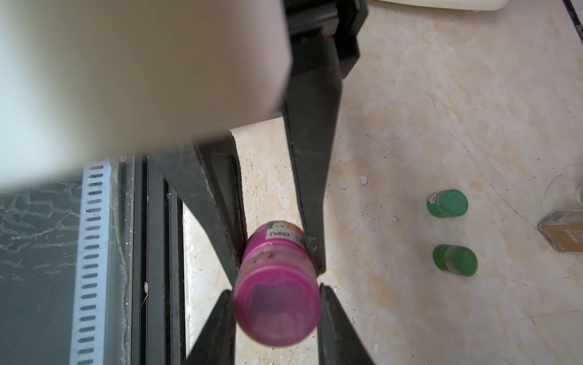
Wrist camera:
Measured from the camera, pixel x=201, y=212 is 9 cm away.
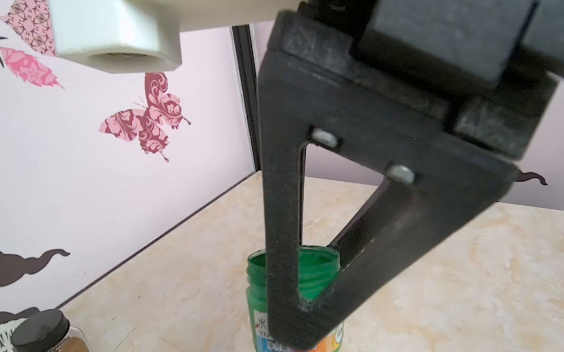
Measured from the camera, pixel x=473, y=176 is 8 cm away.
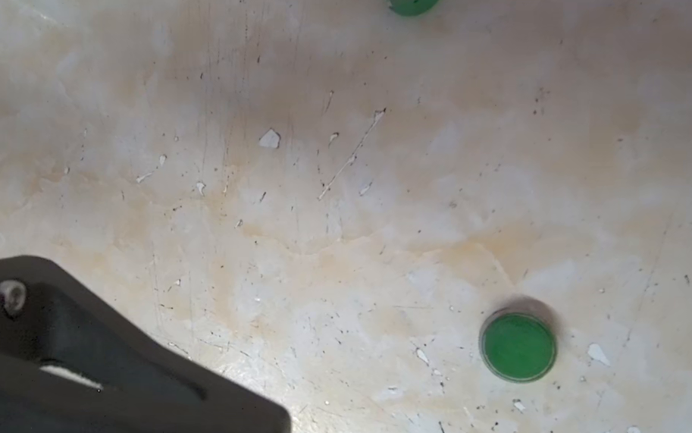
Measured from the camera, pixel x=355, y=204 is 30 cm away.
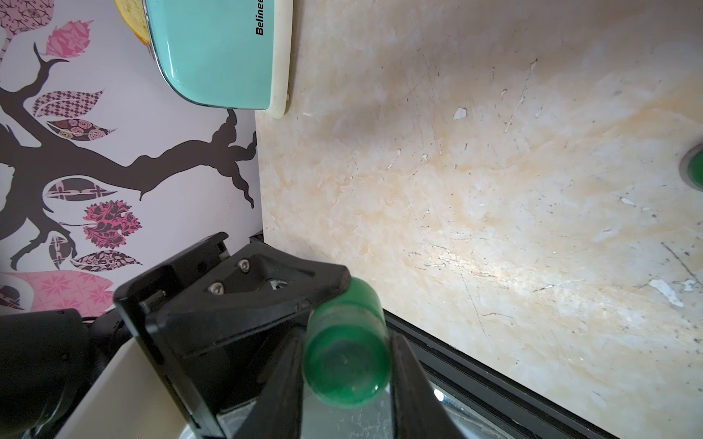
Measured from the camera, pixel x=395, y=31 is 29 cm away.
